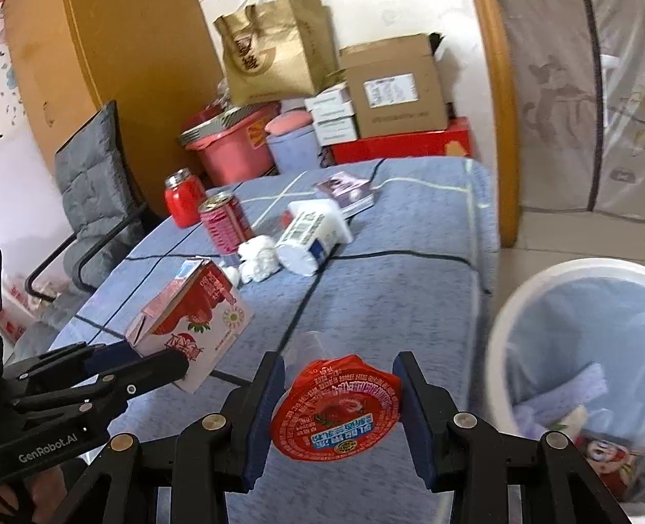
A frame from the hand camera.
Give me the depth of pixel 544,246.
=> About 97.2 centimeters.
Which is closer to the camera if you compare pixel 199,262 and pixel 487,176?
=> Pixel 199,262.
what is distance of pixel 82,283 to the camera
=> About 50.0 centimeters.
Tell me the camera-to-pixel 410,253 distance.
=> About 29.8 centimeters.
